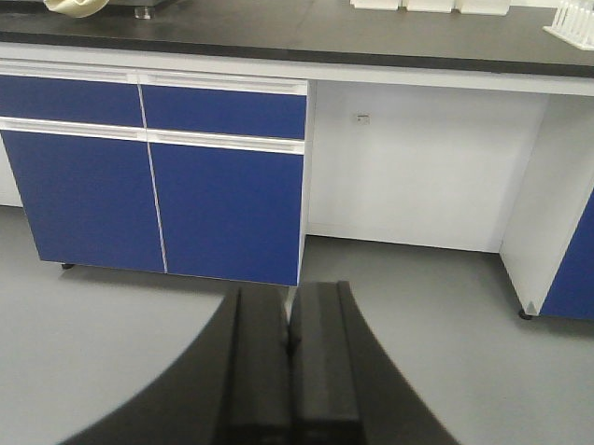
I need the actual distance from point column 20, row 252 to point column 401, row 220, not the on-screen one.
approx. 1255mm
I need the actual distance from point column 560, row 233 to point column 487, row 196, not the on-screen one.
approx. 324mm
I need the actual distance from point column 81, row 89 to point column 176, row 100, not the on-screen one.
approx. 230mm
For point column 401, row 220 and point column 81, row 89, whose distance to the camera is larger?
point column 401, row 220
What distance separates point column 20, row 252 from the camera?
approx. 1517mm
